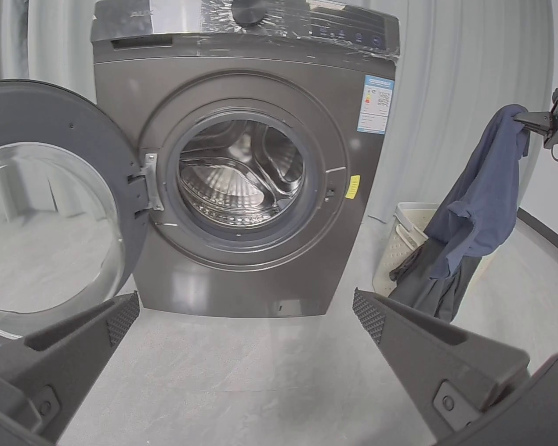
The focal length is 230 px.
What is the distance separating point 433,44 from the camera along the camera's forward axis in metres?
0.795

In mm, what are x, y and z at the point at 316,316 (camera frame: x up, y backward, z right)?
(-326, -787, 132)

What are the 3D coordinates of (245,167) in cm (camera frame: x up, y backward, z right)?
(18.9, -75.0, -11.2)

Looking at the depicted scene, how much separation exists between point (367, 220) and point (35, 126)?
147.6 centimetres

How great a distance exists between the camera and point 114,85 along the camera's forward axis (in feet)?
0.995

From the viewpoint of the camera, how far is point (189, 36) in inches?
11.03

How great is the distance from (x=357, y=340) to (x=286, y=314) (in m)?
0.252

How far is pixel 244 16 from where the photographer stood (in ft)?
0.880

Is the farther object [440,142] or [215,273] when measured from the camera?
[440,142]

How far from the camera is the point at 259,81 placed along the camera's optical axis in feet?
1.171

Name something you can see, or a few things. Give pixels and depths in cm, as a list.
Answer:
- machine (242, 152): 72.1 cm
- basket (404, 231): 70.8 cm

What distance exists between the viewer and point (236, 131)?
661 mm

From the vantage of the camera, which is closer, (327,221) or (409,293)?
(327,221)

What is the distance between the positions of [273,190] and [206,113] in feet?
1.522

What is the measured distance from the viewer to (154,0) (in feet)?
0.764

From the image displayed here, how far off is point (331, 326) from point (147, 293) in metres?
0.597

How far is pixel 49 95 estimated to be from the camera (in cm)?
17.9

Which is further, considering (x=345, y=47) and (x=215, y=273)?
(x=215, y=273)
